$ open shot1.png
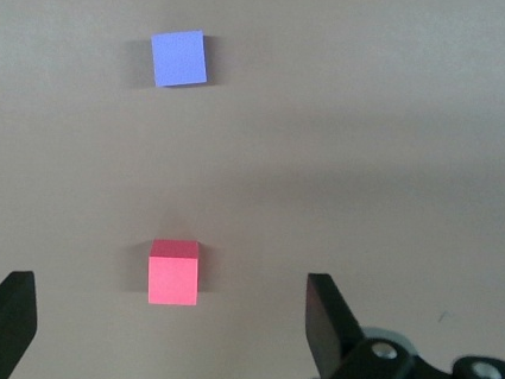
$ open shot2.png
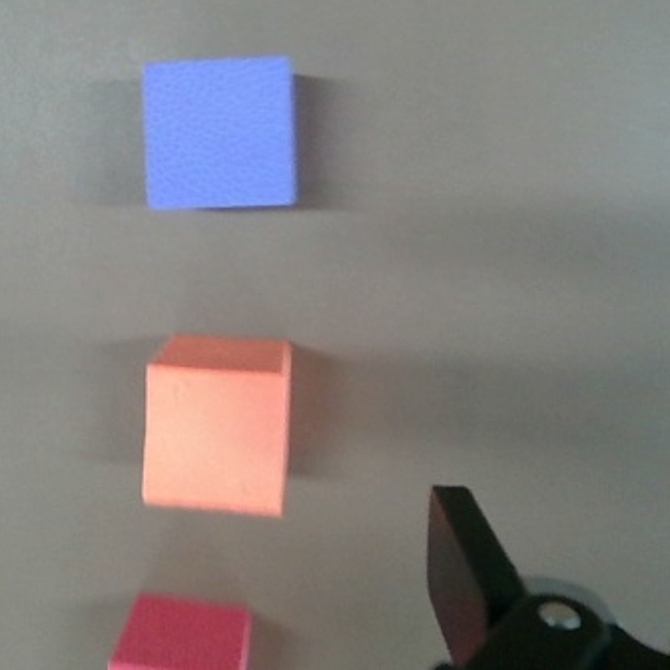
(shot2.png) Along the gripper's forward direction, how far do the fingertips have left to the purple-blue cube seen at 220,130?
16.2 centimeters

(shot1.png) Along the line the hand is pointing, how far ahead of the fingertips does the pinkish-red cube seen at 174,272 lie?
39.4 centimeters

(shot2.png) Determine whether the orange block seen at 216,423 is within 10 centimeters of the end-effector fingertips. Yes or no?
no

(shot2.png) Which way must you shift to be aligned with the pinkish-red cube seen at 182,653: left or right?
left

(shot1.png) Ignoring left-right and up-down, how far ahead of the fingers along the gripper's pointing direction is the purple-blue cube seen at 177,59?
38.5 centimeters

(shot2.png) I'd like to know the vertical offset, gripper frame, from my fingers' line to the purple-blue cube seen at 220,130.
up by 9.2 centimeters

